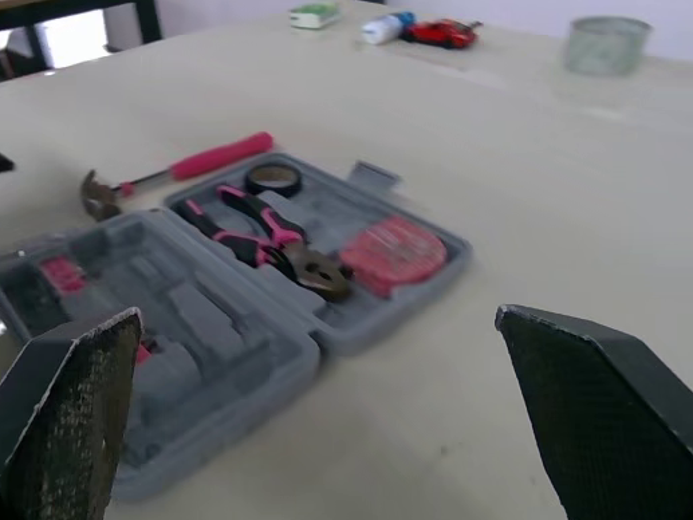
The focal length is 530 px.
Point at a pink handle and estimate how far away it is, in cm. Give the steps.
Position in the image: (225, 154)
Opposite edges: (172, 173), (272, 138)
Size in pixels = sqrt((272 - 172)^2 + (173 - 138)^2) = 106 px
True size ≈ 9.8 cm
Distance = focal length * true size / size in pixels = 530 * 9.8 / 106 = 49.0 cm
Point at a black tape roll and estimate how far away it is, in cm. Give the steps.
Position in the image: (271, 177)
Opposite edges: (245, 180), (300, 180)
Size in pixels = 300 - 245 = 55 px
True size ≈ 4.2 cm
Distance = focal length * true size / size in pixels = 530 * 4.2 / 55 = 40.5 cm
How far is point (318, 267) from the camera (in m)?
0.319
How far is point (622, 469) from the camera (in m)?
0.066
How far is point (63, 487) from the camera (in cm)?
6.6
